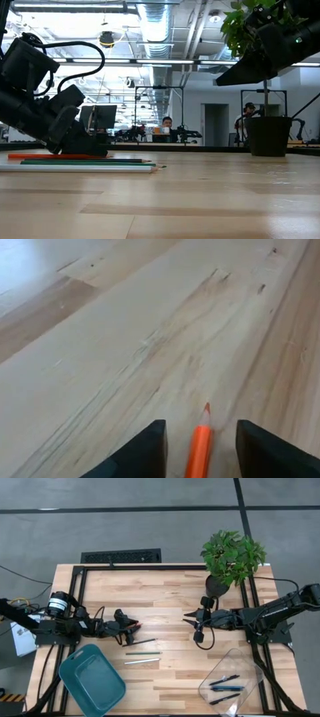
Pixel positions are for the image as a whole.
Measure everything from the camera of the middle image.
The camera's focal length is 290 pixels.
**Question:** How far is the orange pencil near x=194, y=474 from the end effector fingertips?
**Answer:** 1.6 cm

